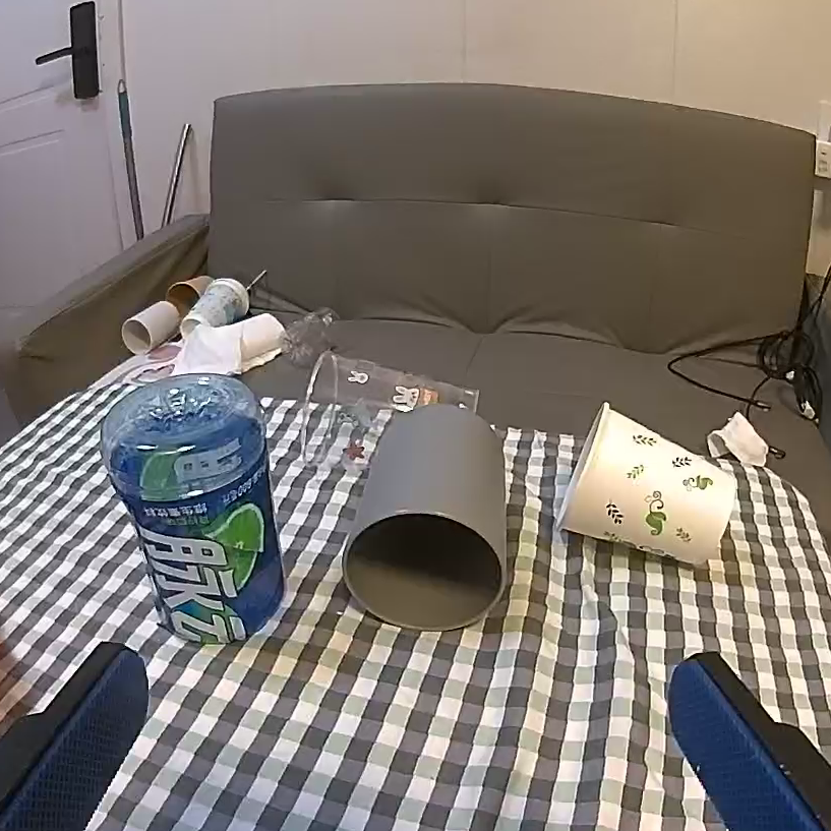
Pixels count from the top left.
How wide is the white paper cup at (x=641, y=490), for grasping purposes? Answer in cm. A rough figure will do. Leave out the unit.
6

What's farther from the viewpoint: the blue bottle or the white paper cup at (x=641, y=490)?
white paper cup

